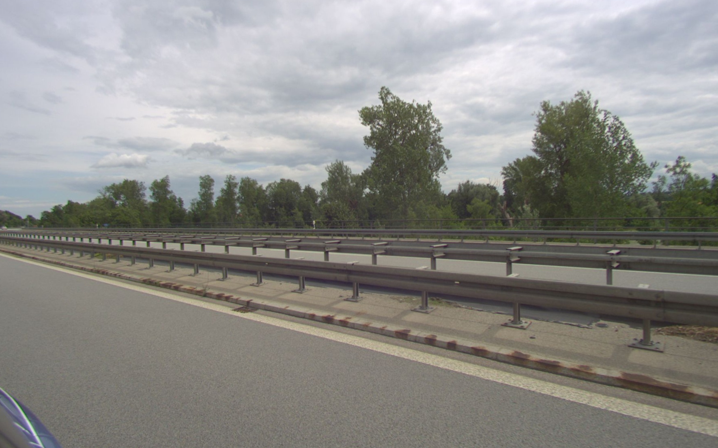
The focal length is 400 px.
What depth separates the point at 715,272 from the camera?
204 inches

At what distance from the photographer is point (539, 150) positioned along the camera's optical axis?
59.5m

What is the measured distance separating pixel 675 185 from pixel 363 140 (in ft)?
122

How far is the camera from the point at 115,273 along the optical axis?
11.7m

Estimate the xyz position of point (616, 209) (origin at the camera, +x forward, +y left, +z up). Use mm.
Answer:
(44472, -27708, 1578)

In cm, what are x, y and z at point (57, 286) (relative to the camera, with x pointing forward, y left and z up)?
(1013, 770, -155)

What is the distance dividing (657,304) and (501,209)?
54103 mm

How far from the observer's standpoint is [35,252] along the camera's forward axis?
1990 cm

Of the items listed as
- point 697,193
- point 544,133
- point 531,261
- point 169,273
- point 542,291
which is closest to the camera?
point 542,291

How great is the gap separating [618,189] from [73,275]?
171 feet

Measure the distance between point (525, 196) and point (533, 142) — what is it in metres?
7.72

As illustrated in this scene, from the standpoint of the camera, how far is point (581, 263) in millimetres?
6103

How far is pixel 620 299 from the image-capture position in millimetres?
4198

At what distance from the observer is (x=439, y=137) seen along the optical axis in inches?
2279

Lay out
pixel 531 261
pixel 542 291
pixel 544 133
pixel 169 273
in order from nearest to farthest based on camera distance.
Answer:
pixel 542 291, pixel 531 261, pixel 169 273, pixel 544 133

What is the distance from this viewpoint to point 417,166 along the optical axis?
1908 inches

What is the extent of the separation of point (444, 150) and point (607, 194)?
20.1 metres

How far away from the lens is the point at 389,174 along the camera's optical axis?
47969 millimetres

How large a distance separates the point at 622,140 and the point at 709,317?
158 feet

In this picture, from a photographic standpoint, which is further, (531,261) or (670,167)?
(670,167)

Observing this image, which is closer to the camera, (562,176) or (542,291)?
(542,291)

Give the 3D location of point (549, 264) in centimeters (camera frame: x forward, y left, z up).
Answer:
(639, -295, -61)

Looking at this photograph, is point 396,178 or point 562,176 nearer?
point 396,178
